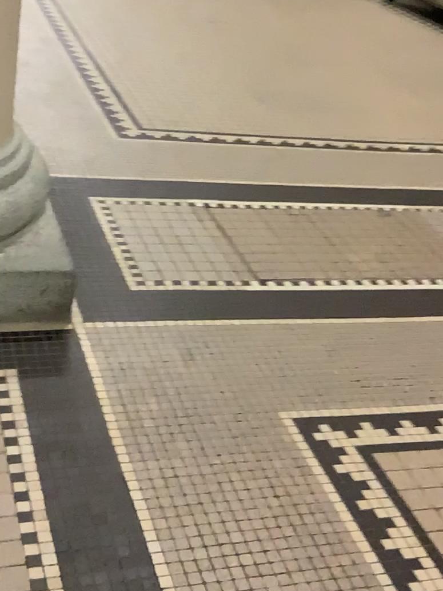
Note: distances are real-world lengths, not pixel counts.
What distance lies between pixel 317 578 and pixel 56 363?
23.2 inches

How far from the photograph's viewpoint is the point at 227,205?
2.38 m

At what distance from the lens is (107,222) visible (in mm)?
2158

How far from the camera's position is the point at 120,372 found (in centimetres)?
162

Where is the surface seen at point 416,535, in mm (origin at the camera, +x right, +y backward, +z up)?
(285, -1395, -348)

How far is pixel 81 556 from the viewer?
1.24 metres

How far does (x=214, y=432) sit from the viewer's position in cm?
152

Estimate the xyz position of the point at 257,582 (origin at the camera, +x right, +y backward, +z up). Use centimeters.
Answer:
(5, -126, -37)

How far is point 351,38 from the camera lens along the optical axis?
463 cm

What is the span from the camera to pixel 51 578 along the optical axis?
47.0 inches

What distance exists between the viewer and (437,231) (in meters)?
2.44

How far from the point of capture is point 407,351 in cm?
187

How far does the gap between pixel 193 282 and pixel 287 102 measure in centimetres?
156

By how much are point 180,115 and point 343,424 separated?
64.3 inches

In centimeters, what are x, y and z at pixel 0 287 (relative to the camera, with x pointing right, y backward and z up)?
(-41, -168, 2)
